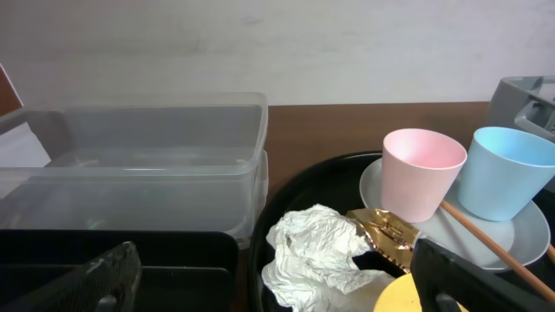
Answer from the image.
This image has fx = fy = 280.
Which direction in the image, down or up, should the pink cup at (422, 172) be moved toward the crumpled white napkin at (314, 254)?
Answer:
down
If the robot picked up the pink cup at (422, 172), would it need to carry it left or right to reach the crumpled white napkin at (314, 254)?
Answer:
left
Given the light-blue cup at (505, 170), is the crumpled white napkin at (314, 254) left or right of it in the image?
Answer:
left
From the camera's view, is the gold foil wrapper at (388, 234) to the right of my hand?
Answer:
yep
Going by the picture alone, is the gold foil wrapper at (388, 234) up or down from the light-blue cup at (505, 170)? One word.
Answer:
down
